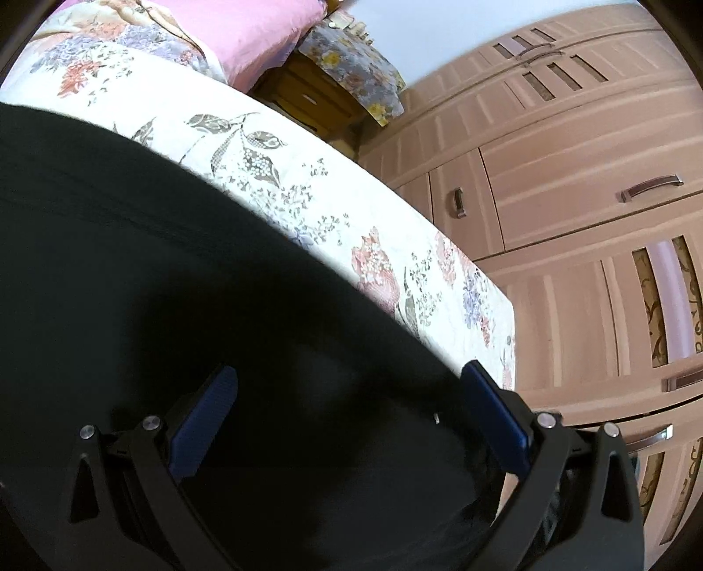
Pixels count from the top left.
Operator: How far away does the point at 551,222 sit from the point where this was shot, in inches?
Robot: 18.5 in.
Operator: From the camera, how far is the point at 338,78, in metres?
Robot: 0.879 m.
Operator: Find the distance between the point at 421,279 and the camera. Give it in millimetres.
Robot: 270 mm.
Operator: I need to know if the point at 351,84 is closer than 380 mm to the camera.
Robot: No.
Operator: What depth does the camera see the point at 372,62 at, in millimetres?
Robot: 893 mm.
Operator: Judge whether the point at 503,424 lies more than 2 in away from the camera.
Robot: Yes.
